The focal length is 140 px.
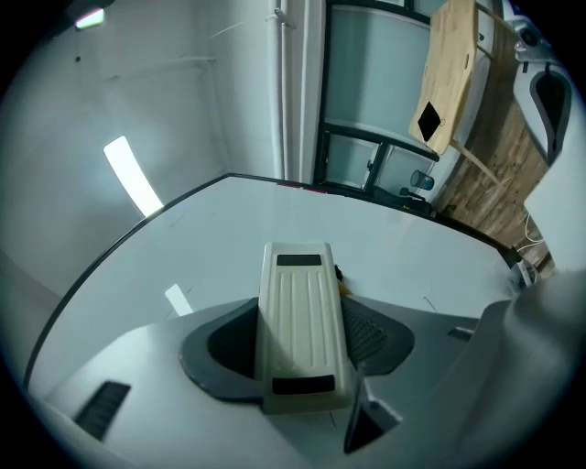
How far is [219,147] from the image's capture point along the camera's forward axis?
177.4 cm

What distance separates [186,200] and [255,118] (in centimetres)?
175.8

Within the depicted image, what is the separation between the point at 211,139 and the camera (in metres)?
1.60

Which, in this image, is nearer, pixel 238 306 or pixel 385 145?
pixel 238 306

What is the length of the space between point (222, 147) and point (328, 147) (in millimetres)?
1590

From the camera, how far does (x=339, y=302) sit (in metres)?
0.08

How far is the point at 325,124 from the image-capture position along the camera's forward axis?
155.4 cm

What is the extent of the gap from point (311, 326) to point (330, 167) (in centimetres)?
232.8

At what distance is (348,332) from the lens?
2.61 inches

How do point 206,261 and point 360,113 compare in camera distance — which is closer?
point 206,261

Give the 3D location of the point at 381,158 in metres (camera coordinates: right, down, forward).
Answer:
(1.243, -1.067, 1.635)

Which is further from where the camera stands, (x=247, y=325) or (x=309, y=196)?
(x=309, y=196)

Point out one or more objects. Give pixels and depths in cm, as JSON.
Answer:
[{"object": "board", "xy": [183, 265], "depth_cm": 11.9}, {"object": "eraser", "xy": [302, 324], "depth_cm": 6.7}]

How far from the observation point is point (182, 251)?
132 millimetres

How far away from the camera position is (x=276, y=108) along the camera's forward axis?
3.219 ft

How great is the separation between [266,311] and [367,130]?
86.05 inches

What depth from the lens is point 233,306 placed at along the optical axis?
0.224 ft

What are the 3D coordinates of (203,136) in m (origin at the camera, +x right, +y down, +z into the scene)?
(-1.247, -1.354, 1.473)
